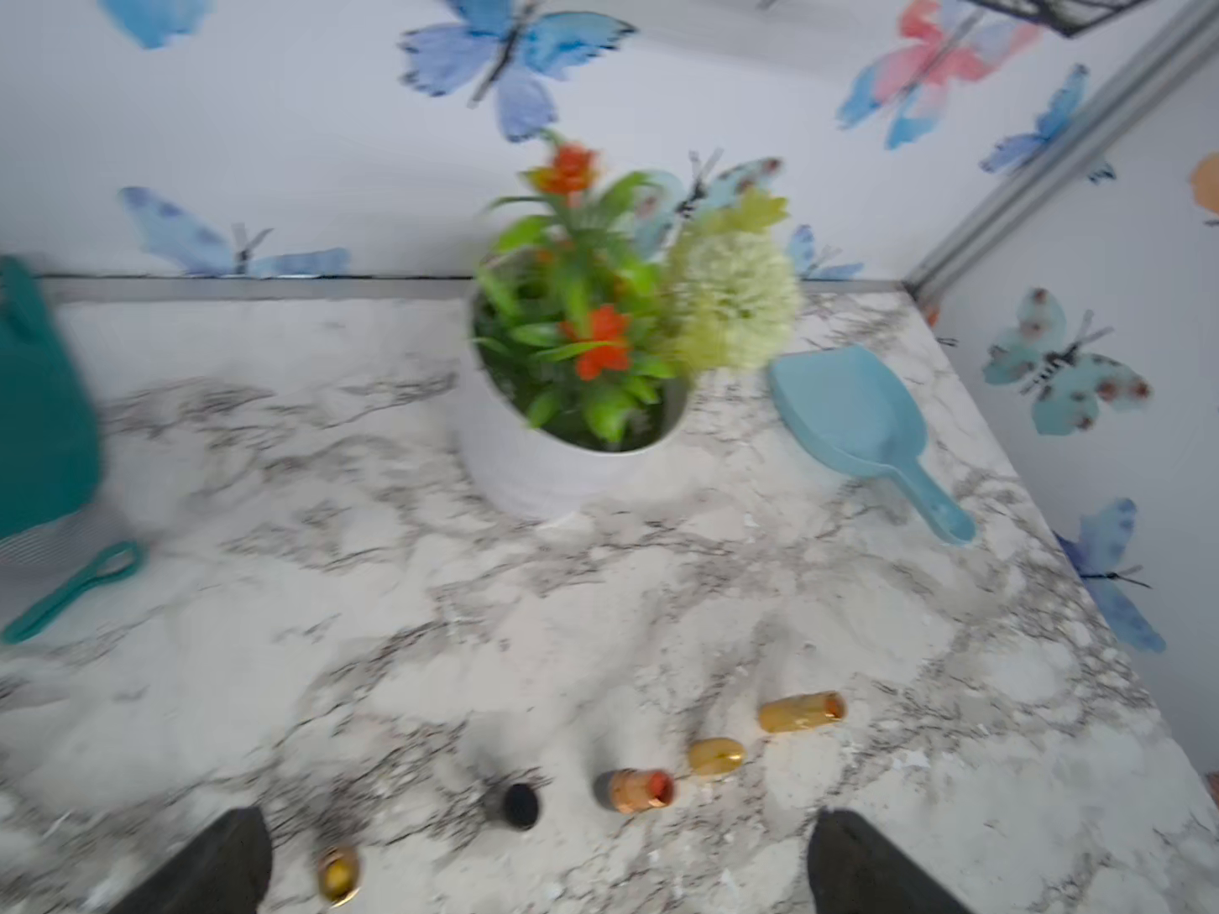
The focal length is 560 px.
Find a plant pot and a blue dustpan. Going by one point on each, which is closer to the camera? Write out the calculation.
Plant pot: pixel (535, 473), depth ≈ 29.5 cm
Blue dustpan: pixel (848, 407), depth ≈ 50.5 cm
Depths: 29.5 < 50.5
Closer to the camera: plant pot
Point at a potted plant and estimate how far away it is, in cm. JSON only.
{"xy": [602, 330], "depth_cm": 22.6}
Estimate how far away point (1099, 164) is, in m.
0.509
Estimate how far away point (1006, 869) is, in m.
0.384
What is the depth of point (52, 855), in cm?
24.2
